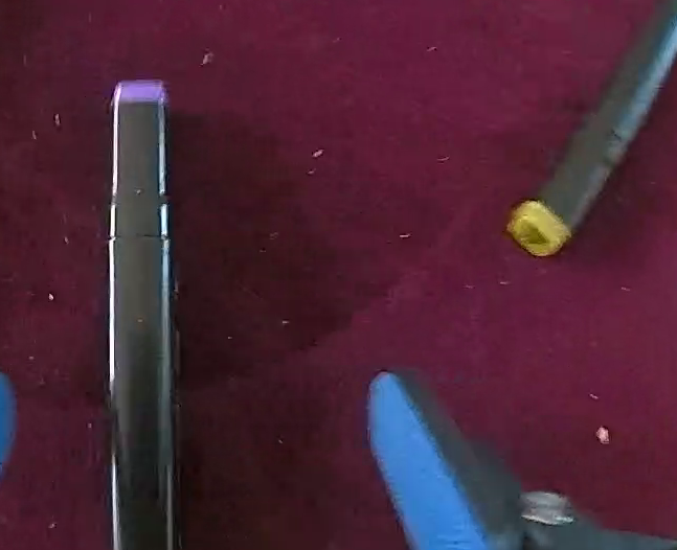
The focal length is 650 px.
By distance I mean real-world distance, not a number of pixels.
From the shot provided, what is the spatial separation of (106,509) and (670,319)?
16.4 centimetres

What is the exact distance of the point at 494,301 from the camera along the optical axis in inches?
6.58

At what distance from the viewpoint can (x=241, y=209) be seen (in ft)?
0.516

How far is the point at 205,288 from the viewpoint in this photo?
0.152m

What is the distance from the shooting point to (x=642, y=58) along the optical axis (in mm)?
175

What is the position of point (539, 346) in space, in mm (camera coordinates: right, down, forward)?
(54, 19, 168)

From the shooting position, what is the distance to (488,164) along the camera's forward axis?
0.174 meters

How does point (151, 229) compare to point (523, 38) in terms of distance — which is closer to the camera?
point (151, 229)

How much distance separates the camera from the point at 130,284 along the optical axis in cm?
12.9

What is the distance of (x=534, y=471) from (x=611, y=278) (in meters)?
0.058

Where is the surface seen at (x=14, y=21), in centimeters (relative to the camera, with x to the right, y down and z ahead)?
(-8.8, -7.1, 15.4)

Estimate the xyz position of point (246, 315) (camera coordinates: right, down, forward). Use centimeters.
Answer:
(-2.2, 1.0, 15.3)

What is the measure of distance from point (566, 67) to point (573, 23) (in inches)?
0.72

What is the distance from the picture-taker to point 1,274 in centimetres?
14.2

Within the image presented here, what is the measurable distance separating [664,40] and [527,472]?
134 mm

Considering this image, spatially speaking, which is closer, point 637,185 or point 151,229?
point 151,229

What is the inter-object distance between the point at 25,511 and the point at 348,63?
0.468ft

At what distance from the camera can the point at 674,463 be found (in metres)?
0.172

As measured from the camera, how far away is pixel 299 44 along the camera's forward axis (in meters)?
0.169
